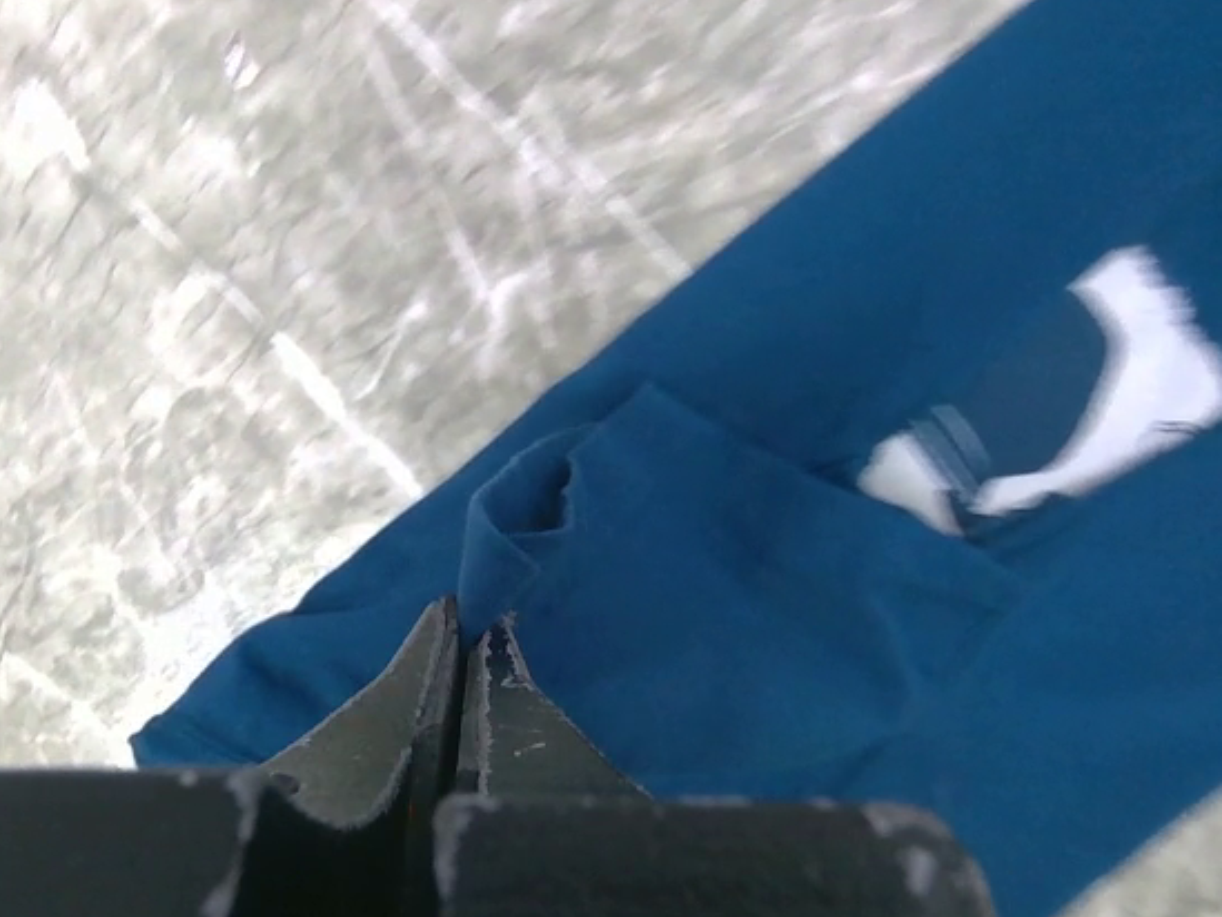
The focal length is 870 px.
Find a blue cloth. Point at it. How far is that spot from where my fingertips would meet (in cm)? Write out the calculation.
Where the fingertips would meet: pixel (471, 628), depth ≈ 14.9 cm
Blue cloth: pixel (755, 628), depth ≈ 26.2 cm
Ahead = object depth − fingertip depth = 26.2 − 14.9 = 11.3 cm
Right of the fingertips ≈ 8.1 cm
Down from the fingertips ≈ 1.4 cm
Straight-line distance = √(ahead² + right² + down²) = √(11.3² + 8.1² + 1.4²) = 14.0 cm
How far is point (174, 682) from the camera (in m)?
0.27
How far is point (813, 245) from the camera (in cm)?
26.8
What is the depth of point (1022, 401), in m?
0.27
